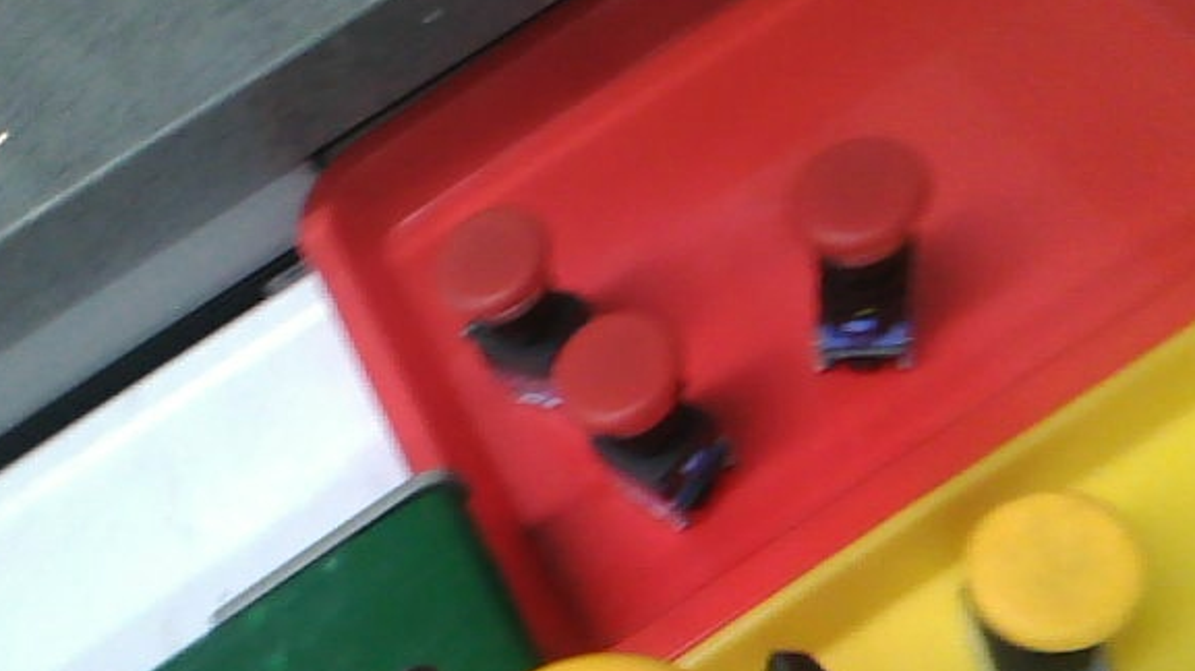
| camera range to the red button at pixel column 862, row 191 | 28.5 cm. |
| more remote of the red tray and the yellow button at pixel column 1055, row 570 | The red tray. |
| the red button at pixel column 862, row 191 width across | 3.5 cm. |
